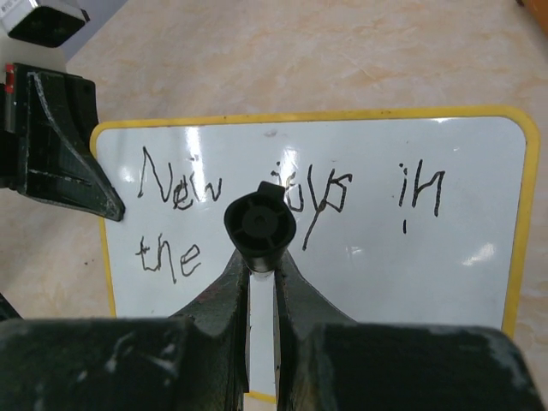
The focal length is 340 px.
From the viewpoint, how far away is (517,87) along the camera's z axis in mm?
340

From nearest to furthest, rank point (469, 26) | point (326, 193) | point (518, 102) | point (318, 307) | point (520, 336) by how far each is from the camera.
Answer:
point (318, 307) → point (326, 193) → point (520, 336) → point (518, 102) → point (469, 26)

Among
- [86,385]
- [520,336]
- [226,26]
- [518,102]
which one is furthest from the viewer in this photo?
[226,26]

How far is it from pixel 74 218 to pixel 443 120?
440 millimetres

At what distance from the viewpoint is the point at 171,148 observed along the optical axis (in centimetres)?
24.6

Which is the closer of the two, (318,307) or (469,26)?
(318,307)

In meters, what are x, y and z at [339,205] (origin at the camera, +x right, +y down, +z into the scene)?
(0.041, -0.002, 0.209)

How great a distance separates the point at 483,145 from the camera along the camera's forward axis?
176 millimetres

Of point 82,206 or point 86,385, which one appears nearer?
point 86,385

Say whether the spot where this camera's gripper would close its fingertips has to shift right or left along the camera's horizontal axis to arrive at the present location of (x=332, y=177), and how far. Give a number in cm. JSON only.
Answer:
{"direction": "right", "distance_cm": 4.0}

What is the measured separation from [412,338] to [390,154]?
0.174m

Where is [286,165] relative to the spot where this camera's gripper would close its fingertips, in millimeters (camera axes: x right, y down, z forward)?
(12, -48, 68)

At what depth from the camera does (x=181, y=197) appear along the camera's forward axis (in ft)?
0.820

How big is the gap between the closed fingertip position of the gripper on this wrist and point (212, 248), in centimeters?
10.8

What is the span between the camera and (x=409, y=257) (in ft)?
0.655

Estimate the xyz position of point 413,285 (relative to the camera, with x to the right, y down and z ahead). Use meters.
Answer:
(0.085, 0.047, 0.202)

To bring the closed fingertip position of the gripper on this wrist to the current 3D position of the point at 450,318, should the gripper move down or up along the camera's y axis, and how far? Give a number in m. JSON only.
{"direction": "down", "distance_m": 0.045}

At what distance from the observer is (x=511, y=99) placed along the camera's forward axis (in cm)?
33.6

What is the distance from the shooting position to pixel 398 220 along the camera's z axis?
198 millimetres

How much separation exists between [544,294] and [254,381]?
233mm

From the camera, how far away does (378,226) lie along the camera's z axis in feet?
0.666

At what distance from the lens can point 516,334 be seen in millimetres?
248

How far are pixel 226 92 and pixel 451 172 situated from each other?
1.155 ft

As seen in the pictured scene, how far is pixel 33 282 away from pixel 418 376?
19.34 inches

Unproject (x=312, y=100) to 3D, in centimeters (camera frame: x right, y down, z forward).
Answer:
(4.8, -13.2, 41.1)

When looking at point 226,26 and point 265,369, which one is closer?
point 265,369

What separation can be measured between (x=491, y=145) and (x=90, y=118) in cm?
29.6
